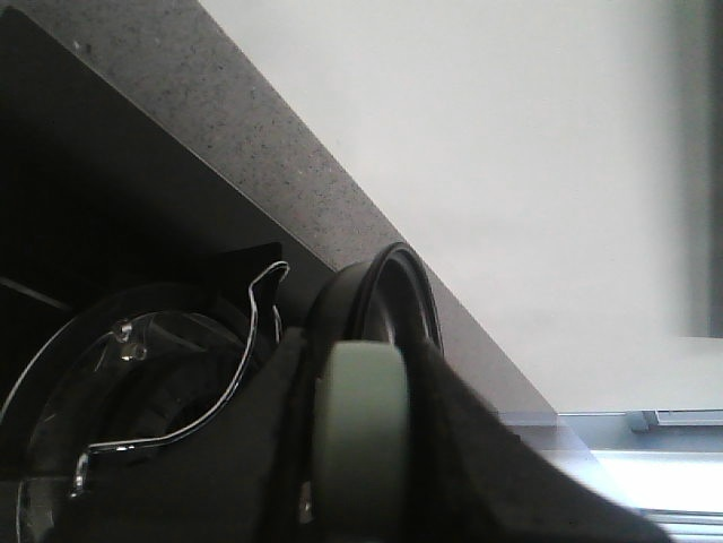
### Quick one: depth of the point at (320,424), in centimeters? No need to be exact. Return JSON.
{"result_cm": 9}

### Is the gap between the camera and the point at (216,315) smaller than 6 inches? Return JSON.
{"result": false}

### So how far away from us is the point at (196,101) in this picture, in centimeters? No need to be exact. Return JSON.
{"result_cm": 34}

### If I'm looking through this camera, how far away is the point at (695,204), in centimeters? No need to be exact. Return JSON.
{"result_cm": 48}

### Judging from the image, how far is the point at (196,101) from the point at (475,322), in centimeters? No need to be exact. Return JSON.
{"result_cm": 55}

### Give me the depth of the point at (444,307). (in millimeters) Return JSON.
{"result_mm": 684}

